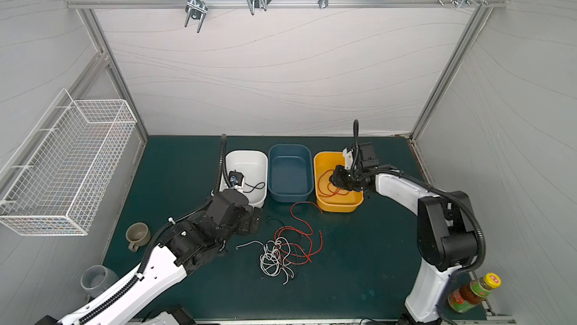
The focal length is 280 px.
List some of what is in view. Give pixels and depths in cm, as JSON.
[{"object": "blue plastic bin", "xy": [291, 168], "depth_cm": 112.8}, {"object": "bottle with yellow cap", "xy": [463, 299], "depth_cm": 74.3}]
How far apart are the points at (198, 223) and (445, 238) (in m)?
0.463
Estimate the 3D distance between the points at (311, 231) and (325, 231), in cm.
4.7
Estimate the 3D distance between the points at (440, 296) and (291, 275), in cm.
40.0
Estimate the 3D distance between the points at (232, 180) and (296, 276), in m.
0.421
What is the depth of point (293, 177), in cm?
108.9
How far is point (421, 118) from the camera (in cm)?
118.7
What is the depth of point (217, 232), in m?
0.532
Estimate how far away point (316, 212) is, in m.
1.007
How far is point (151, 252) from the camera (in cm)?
48.2
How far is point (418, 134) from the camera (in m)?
1.243
